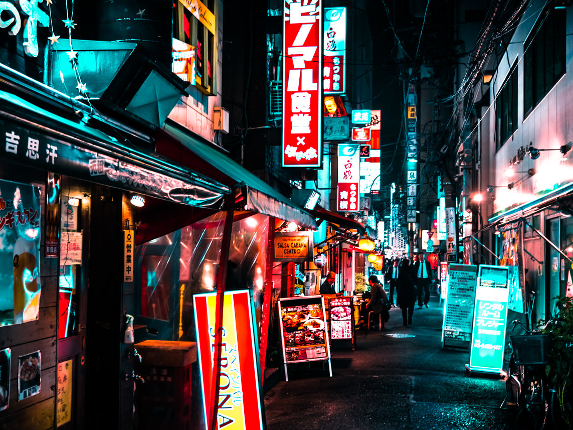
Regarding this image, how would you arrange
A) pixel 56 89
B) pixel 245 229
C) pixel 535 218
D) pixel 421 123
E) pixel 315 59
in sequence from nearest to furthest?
pixel 56 89, pixel 245 229, pixel 315 59, pixel 535 218, pixel 421 123

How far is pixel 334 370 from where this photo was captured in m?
12.7

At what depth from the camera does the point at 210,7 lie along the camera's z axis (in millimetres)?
10904

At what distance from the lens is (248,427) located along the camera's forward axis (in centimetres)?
640

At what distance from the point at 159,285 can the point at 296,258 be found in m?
6.83

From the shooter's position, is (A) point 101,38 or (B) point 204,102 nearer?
(A) point 101,38

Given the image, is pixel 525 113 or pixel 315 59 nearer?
pixel 315 59

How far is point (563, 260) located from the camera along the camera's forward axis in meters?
13.1

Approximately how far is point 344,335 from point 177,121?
839 cm

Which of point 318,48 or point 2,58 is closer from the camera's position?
point 2,58

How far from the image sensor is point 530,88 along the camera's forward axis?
54.4 feet

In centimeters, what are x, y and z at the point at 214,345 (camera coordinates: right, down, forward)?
(-87, 157, 644)

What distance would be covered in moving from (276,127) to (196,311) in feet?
27.4

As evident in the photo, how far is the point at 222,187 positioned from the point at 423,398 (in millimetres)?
6387

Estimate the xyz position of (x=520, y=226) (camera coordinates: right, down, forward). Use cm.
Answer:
(694, 35, 1595)

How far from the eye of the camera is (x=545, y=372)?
26.8 ft

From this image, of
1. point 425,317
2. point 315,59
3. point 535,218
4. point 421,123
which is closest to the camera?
point 315,59

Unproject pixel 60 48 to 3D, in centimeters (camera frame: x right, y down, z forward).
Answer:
(-248, -182, 594)

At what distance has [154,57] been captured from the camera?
698 cm

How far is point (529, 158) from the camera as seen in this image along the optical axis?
16176 millimetres

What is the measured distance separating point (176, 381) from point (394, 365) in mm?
8042

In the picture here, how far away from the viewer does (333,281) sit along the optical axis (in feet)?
62.0

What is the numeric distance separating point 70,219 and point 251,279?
450 centimetres
